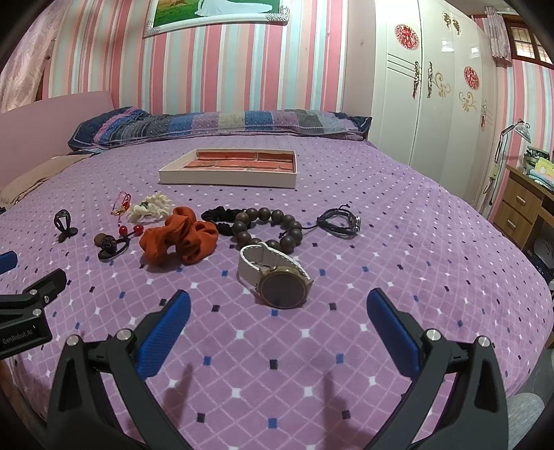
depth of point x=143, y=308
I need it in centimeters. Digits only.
16.7
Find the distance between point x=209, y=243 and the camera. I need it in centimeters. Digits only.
24.5
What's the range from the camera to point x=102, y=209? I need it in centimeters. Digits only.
33.2
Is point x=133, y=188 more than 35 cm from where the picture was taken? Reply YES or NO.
YES
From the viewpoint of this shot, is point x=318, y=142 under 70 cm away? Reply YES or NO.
NO
